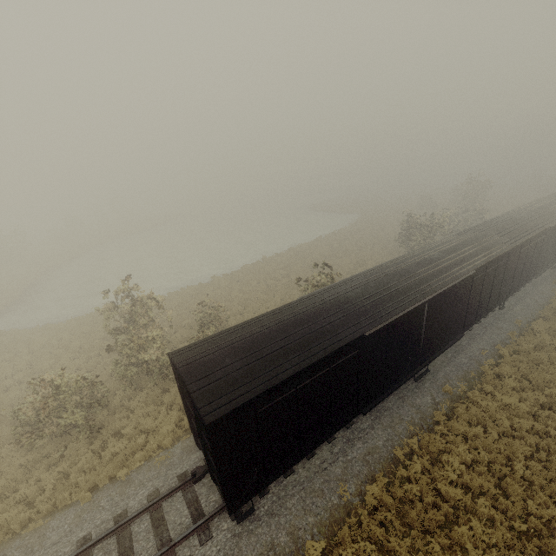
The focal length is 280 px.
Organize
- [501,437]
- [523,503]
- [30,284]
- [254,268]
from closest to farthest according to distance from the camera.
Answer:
[523,503]
[501,437]
[254,268]
[30,284]

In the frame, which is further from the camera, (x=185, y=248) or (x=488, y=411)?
(x=185, y=248)

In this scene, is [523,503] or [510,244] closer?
[523,503]

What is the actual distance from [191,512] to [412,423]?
349 inches

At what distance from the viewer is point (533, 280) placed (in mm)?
21422

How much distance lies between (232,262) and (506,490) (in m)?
30.6

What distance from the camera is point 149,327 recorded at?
50.5 feet

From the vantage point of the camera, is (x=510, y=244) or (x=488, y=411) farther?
(x=510, y=244)

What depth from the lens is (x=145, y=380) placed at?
623 inches

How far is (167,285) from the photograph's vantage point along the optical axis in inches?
1188

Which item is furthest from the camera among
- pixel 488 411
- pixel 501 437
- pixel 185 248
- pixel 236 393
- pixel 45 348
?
pixel 185 248

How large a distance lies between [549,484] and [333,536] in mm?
7297

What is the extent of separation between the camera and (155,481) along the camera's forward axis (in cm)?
1017

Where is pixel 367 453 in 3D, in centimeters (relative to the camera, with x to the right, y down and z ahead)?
(335, 662, 1047)

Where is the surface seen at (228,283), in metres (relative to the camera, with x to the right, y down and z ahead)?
(-4.84, 0.56, 27.39)

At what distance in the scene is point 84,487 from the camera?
10539 mm

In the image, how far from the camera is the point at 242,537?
8.45m

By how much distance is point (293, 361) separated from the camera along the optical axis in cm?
810

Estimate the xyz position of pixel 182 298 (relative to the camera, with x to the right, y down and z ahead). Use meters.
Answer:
(-8.65, 1.86, 25.27)
